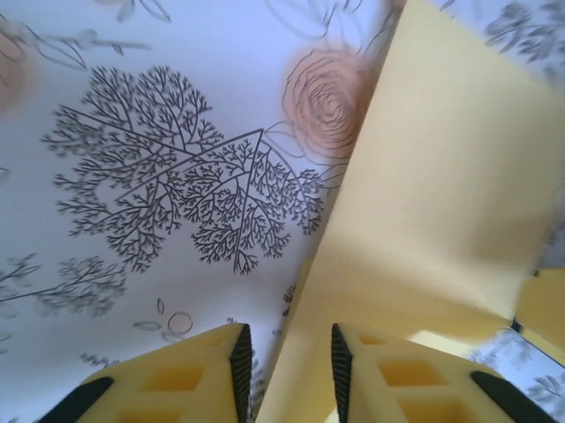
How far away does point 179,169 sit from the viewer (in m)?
0.106

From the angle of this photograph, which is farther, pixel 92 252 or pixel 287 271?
pixel 287 271

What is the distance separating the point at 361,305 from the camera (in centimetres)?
13.2

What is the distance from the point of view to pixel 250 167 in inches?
4.48

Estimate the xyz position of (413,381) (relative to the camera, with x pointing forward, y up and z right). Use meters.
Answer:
(0.071, -0.035, 0.026)

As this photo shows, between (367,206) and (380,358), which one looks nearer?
(380,358)

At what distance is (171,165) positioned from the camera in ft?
0.343

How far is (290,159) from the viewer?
11.9 cm

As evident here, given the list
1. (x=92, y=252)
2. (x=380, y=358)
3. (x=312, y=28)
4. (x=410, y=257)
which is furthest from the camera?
(x=410, y=257)

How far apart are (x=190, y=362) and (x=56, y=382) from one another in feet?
0.184

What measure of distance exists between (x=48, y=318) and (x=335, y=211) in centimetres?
9.5

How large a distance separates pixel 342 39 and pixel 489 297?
0.427 ft

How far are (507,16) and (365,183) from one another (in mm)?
106

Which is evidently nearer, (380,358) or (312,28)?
(380,358)

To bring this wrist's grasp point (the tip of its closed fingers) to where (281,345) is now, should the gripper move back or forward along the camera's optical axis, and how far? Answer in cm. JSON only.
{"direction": "forward", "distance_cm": 2.9}

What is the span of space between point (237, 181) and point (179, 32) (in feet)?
0.157

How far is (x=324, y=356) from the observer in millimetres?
128

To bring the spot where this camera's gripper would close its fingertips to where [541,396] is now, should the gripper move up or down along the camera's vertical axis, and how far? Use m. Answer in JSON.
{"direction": "down", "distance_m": 0.064}

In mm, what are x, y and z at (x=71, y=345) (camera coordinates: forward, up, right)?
(98, -38, -61)

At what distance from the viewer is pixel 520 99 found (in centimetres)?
15.8

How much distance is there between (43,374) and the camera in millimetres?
96

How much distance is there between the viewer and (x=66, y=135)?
94 mm

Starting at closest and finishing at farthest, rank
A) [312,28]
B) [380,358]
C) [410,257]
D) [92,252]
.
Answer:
1. [380,358]
2. [92,252]
3. [312,28]
4. [410,257]

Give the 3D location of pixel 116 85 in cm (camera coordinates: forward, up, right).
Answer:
(9.7, 3.6, -4.8)

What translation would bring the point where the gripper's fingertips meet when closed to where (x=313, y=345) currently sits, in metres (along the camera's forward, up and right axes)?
(0.033, -0.015, 0.009)

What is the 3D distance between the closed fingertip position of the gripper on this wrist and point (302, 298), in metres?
0.031

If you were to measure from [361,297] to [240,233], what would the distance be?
2.13 inches
